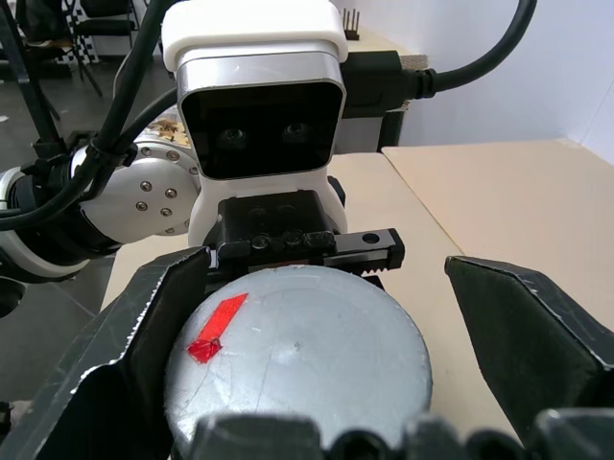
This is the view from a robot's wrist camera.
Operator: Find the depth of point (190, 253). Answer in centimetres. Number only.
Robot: 8.6
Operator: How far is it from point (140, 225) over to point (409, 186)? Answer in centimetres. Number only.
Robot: 45.5
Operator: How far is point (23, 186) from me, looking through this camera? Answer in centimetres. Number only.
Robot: 19.1
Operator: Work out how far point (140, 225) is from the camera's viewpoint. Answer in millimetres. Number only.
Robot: 201
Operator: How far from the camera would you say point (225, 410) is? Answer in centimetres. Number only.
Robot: 6.7
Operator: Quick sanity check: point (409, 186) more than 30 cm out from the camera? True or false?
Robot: true
